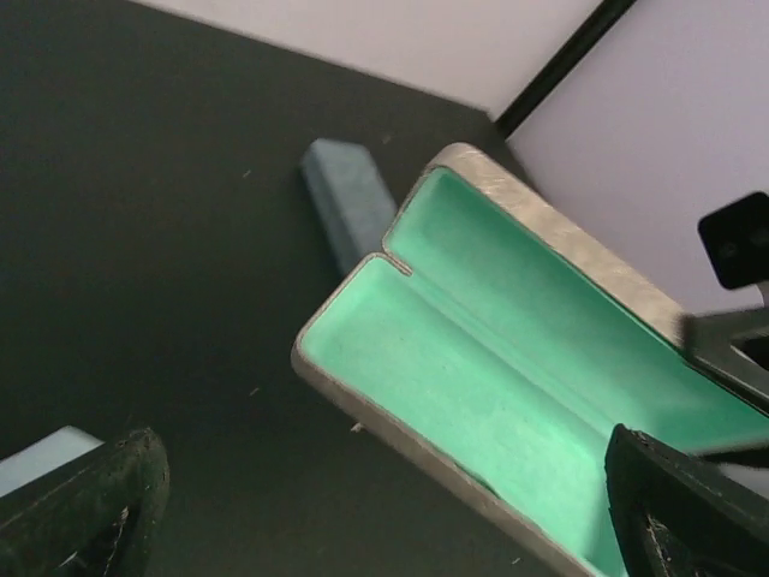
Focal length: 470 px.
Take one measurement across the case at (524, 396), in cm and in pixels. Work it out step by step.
Actual size ~ 10.1 cm
Opposite edges: (452, 490), (626, 265)
Size in pixels = sqrt((626 - 452)**2 + (490 - 265)**2) = 284 px
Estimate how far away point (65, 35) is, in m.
0.402
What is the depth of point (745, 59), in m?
0.616
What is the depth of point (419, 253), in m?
0.193
